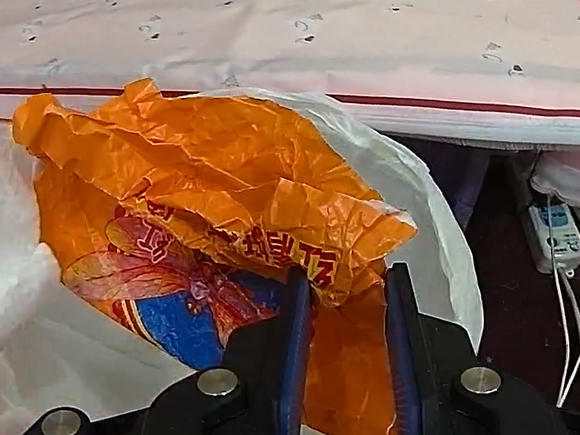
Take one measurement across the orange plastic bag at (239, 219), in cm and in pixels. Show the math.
Actual size ≈ 6.9 cm
Edge pixels: (190, 312), (297, 114)
Apparent size = sqrt((297 - 190)^2 + (312 - 114)^2) = 225 px
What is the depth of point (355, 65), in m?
0.317
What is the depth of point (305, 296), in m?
0.108
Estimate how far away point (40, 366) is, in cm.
21.1
